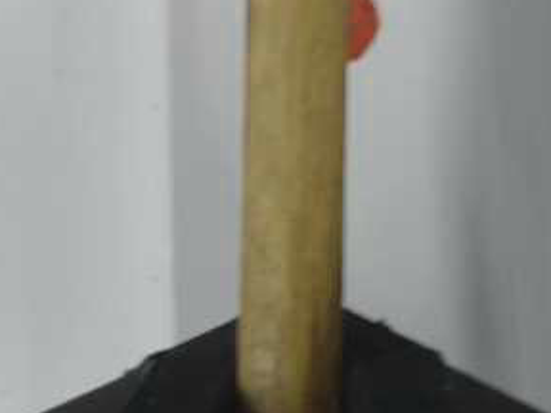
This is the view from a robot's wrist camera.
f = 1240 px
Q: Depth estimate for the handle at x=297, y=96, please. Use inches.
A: 5.0
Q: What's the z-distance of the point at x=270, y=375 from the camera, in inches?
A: 4.8
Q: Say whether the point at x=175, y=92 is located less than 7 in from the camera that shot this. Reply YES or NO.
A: NO
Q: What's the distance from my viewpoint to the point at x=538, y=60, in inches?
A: 9.8
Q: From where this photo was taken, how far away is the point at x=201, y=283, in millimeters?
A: 220
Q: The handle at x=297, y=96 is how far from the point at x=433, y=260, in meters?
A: 0.116
